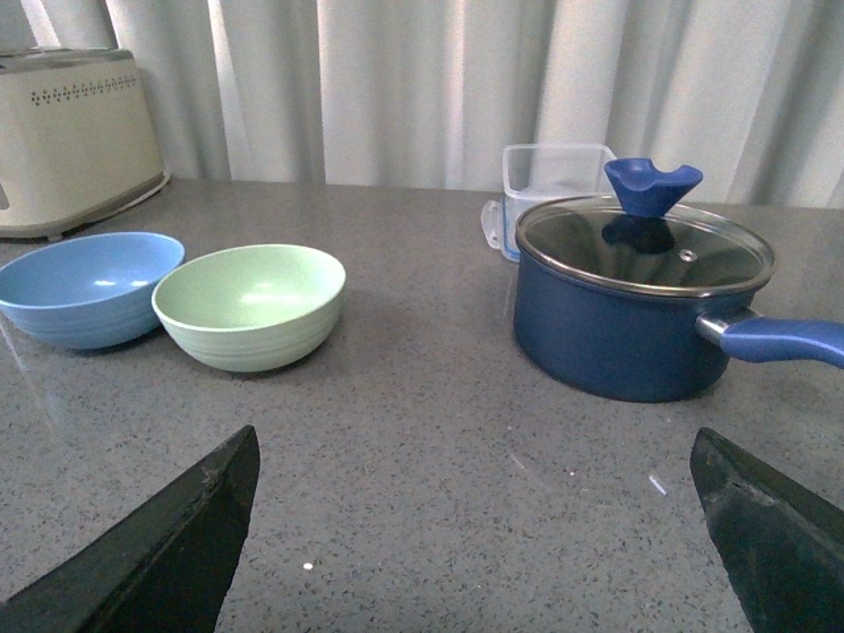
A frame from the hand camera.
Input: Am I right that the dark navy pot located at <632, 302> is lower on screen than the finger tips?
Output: No.
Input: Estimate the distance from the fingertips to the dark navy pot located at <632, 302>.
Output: Approx. 245 millimeters.
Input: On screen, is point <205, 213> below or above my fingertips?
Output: Above.
